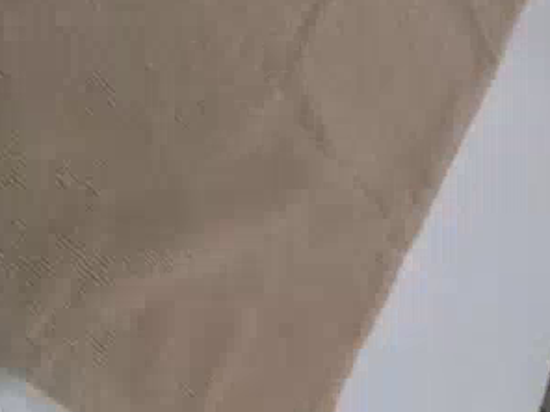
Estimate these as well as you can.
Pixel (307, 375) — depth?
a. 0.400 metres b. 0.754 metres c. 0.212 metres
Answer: a. 0.400 metres
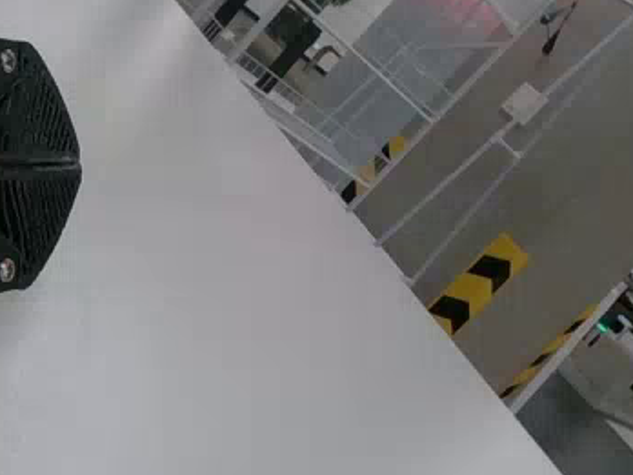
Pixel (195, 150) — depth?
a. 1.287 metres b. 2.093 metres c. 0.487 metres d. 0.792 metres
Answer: c. 0.487 metres
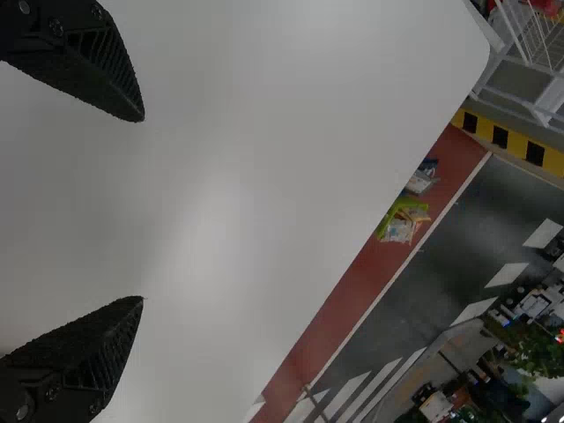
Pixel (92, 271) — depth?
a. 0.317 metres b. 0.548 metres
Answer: a. 0.317 metres
